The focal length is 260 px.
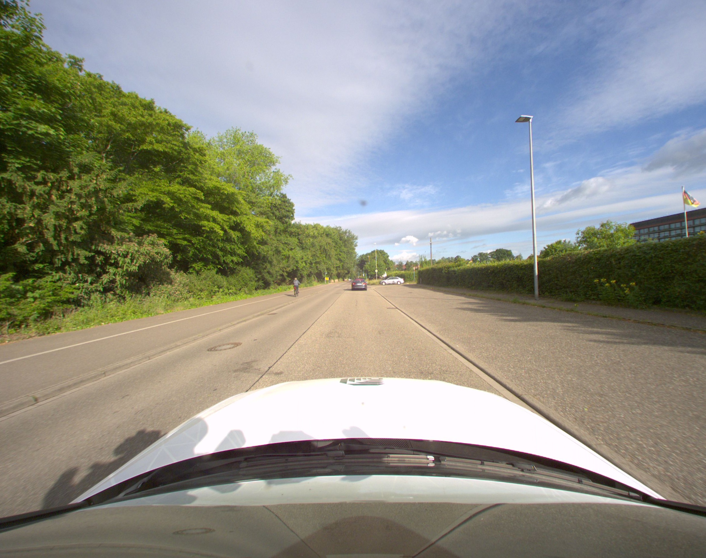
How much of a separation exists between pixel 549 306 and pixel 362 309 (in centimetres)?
773

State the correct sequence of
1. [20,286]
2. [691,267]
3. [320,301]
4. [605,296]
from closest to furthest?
[691,267] < [20,286] < [605,296] < [320,301]

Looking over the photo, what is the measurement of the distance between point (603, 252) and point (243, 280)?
22.3 metres

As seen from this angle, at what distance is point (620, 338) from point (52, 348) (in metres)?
13.1

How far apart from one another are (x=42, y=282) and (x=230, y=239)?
12817 mm

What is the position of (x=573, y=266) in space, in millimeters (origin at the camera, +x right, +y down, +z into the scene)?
(9085, -465, 11133)

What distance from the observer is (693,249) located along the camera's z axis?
23.6 feet

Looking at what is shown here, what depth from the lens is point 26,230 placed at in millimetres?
8504

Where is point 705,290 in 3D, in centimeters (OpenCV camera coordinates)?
(1040, 38, 792)

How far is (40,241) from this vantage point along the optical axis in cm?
895

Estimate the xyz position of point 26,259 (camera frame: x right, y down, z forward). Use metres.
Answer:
(-10.74, -0.58, 8.57)

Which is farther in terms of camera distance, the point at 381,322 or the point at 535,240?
the point at 535,240

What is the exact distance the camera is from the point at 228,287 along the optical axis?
2068cm

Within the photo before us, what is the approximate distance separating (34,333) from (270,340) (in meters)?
7.13

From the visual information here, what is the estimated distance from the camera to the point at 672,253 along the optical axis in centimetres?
752

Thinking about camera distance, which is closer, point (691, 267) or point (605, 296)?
point (691, 267)

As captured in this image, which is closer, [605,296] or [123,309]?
[605,296]

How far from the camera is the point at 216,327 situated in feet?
30.9

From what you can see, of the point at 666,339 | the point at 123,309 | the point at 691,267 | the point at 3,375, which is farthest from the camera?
the point at 123,309

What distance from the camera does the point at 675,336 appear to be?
5452 mm

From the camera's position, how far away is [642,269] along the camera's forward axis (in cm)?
829

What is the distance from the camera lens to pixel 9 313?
720cm

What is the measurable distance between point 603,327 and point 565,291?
18.6 ft
